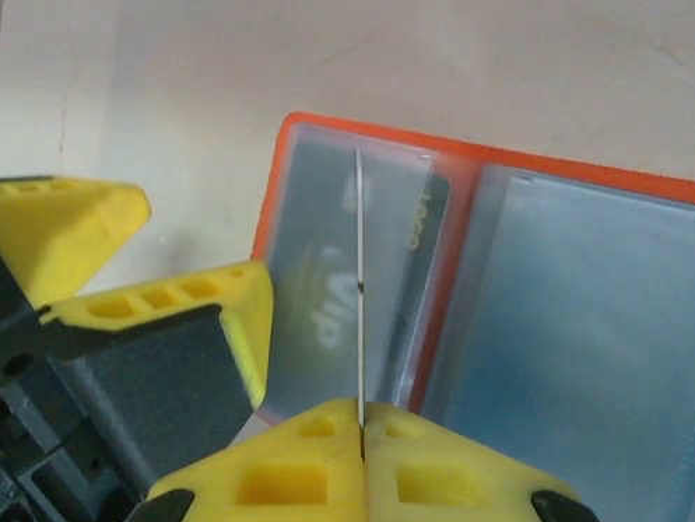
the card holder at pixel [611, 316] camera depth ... 118 mm.
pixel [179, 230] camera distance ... 261 mm.
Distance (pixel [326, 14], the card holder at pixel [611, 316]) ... 141 mm.
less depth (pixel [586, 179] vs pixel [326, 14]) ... Pixel [586, 179].
